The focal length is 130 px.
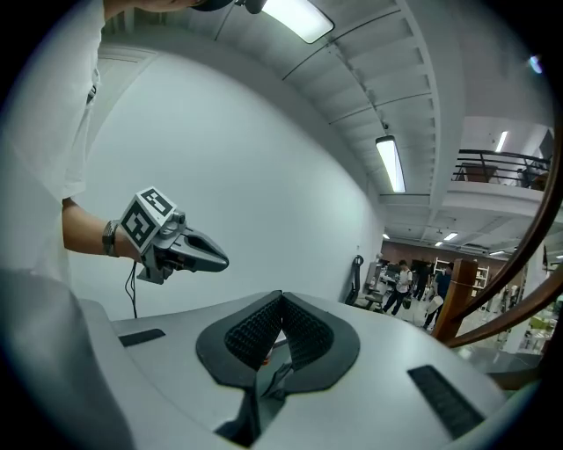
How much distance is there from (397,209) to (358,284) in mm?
2793

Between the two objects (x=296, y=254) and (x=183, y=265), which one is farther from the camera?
(x=296, y=254)

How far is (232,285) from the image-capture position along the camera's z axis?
2.648 ft

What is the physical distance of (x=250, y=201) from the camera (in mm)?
831

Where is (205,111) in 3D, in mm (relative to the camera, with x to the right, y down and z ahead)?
(-459, -677, 570)

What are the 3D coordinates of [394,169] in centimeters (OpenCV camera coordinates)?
(128.7, -65.8, 120.6)

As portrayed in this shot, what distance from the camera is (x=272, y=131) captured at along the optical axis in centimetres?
86.1

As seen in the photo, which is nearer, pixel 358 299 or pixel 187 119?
pixel 187 119

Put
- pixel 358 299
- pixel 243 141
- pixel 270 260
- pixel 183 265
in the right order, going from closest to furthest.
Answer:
pixel 183 265 < pixel 243 141 < pixel 270 260 < pixel 358 299

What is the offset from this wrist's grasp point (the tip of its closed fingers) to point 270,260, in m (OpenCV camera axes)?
(-0.090, 0.209, 0.870)

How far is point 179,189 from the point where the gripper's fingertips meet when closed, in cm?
74.6

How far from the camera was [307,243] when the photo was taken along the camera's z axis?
121.1 centimetres

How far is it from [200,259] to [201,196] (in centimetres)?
59.1

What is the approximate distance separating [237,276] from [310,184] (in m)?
0.950

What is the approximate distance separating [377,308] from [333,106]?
8.313 feet

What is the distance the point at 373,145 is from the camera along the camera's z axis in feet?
4.492

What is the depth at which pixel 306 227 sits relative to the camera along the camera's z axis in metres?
1.179

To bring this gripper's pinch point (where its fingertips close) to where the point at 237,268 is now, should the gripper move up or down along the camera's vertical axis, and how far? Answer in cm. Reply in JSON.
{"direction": "down", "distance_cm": 22.6}

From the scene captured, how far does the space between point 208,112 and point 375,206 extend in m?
2.982

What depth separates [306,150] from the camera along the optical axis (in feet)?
3.562

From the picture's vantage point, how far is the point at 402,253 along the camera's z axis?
5.170 meters

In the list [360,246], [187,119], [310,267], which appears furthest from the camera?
[360,246]

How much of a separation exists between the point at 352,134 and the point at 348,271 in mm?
1913

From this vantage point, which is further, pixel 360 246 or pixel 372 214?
pixel 372 214

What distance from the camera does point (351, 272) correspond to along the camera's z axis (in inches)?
77.45

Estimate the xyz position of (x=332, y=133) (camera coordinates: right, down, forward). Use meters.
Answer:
(0.562, -1.073, 1.304)

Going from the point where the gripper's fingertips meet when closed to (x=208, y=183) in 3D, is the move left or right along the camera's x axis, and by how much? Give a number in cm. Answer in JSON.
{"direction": "left", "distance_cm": 41.0}
